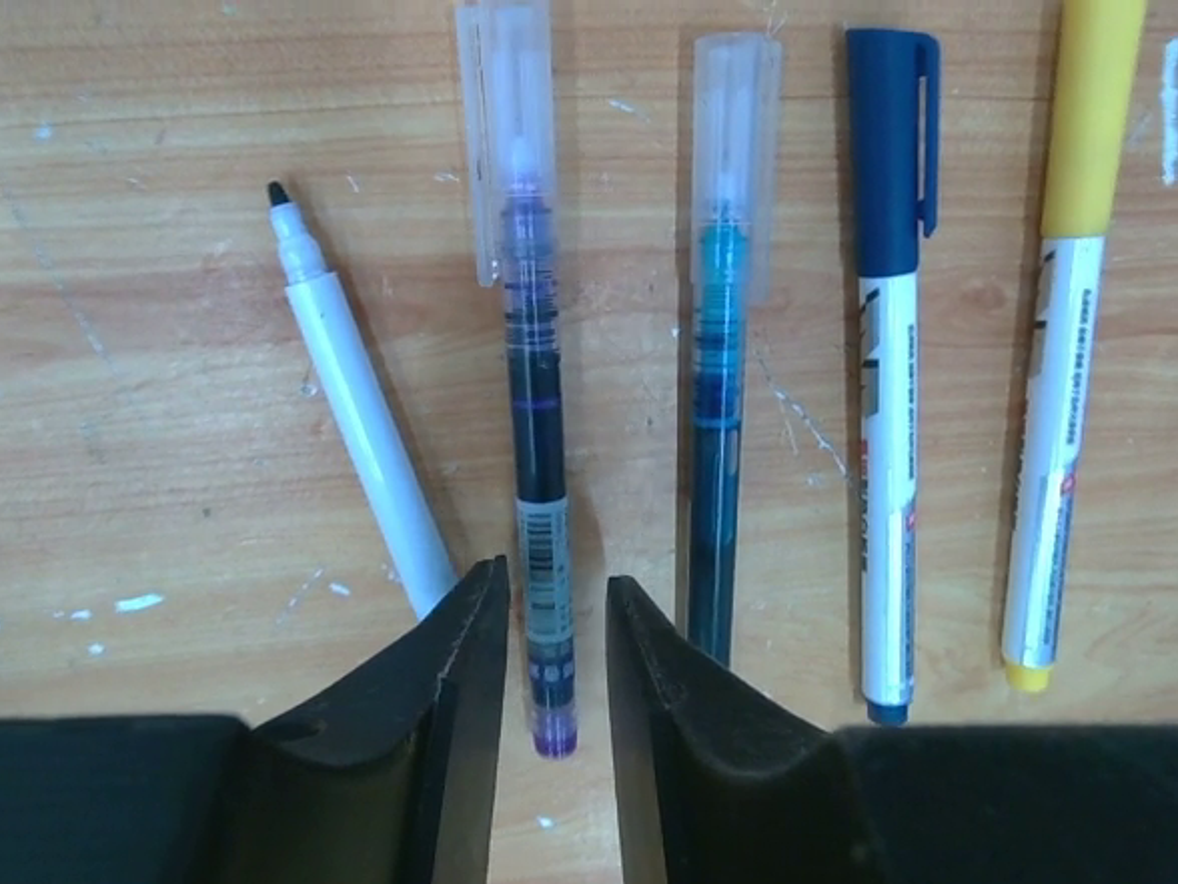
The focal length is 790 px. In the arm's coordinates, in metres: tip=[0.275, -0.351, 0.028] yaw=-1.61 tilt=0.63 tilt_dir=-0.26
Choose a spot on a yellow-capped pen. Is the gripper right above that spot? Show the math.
Yellow-capped pen: at (1102, 55)
Spot straight below the gripper: (552, 582)
Error right in the image ≈ 0.094 m
Error up in the image ≈ 0.097 m
Image right, in the arm's axes = (cos(yaw), sin(yaw)) = (cos(-1.61), sin(-1.61)) = (-0.039, -0.999)
Image up, in the arm's axes = (-sin(yaw), cos(yaw)) = (0.999, -0.039)
Move = error right · image right + error up · image up = 0.094 · (-0.039, -0.999) + 0.097 · (0.999, -0.039) = (0.093, -0.098) m
Goal = tip + move = (0.275, -0.351) + (0.093, -0.098) = (0.368, -0.449) m
Distance to move = √(0.093² + (-0.098)²) = 0.135 m
Lined up (within 0.02 m)? 0.135 ≥ 0.02, so no
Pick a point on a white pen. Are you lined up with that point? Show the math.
White pen: at (315, 291)
Spot straight below the gripper: (552, 582)
Error right in the image ≈ -0.041 m
Error up in the image ≈ 0.053 m
Image right, in the arm's axes = (cos(yaw), sin(yaw)) = (cos(-1.61), sin(-1.61)) = (-0.039, -0.999)
Image up, in the arm's axes = (-sin(yaw), cos(yaw)) = (0.999, -0.039)
Move = error right · image right + error up · image up = -0.041 · (-0.039, -0.999) + 0.053 · (0.999, -0.039) = (0.055, 0.039) m
Goal = tip + move = (0.275, -0.351) + (0.055, 0.039) = (0.330, -0.312) m
Distance to move = √(0.055² + 0.039²) = 0.067 m
Lined up (within 0.02 m)? 0.067 ≥ 0.02, so no
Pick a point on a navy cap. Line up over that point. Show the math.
Navy cap: at (890, 61)
Spot straight below the gripper: (552, 582)
Error right in the image ≈ 0.054 m
Error up in the image ≈ 0.093 m
Image right, in the arm's axes = (cos(yaw), sin(yaw)) = (cos(-1.61), sin(-1.61)) = (-0.039, -0.999)
Image up, in the arm's axes = (-sin(yaw), cos(yaw)) = (0.999, -0.039)
Move = error right · image right + error up · image up = 0.054 · (-0.039, -0.999) + 0.093 · (0.999, -0.039) = (0.091, -0.058) m
Goal = tip + move = (0.275, -0.351) + (0.091, -0.058) = (0.366, -0.409) m
Distance to move = √(0.091² + (-0.058)²) = 0.108 m
Lined up before the move (within 0.02 m)? 0.108 ≥ 0.02, so no
